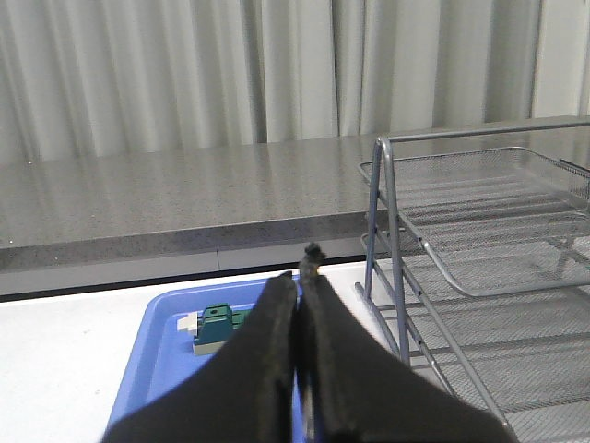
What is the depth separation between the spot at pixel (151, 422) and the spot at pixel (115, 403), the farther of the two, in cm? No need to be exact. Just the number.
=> 42
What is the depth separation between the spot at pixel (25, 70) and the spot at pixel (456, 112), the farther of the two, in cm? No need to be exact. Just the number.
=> 21
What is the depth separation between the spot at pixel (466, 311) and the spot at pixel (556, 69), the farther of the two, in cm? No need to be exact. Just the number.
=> 75
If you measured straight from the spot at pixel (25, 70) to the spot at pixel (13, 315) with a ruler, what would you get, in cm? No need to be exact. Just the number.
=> 78
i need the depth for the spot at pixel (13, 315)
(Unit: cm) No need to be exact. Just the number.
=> 71
